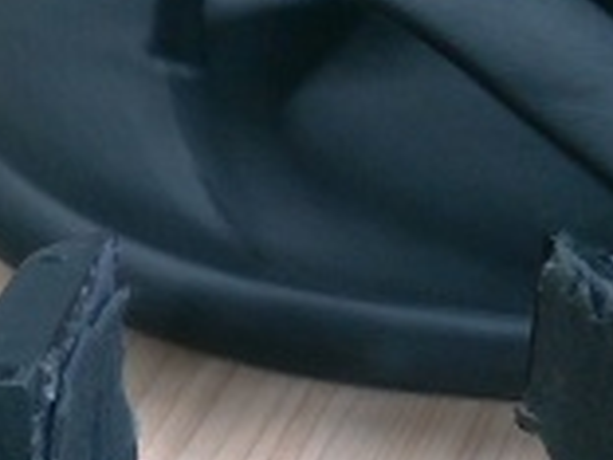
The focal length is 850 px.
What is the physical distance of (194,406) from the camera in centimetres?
16.5

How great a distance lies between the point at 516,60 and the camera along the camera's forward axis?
4.97 inches

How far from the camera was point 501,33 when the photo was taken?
127 millimetres

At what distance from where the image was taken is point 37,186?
0.154 m

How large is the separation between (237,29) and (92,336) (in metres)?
0.120

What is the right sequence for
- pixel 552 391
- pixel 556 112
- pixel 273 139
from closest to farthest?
pixel 552 391
pixel 556 112
pixel 273 139

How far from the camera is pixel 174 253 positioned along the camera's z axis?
0.155 meters

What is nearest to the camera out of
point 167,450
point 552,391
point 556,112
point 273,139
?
point 552,391

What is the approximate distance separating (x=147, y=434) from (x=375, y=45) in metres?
0.102

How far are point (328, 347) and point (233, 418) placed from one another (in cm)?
2.5

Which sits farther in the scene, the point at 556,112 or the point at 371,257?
the point at 371,257

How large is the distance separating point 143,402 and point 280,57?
0.269ft

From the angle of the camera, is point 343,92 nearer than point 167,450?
No

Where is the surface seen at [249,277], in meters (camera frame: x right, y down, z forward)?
(-0.011, 0.009, 0.156)

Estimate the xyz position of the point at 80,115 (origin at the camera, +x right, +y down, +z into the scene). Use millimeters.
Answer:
(-45, -22, 167)

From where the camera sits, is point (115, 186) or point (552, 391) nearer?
point (552, 391)

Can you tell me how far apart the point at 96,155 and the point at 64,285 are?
0.259 feet

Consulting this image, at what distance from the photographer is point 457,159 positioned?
0.186 meters

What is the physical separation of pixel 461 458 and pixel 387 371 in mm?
32

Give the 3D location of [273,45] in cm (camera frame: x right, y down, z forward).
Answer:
(-0.8, -4.1, 19.3)

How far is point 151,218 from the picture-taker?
0.518ft

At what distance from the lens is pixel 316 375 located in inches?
6.42

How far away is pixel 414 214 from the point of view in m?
0.178
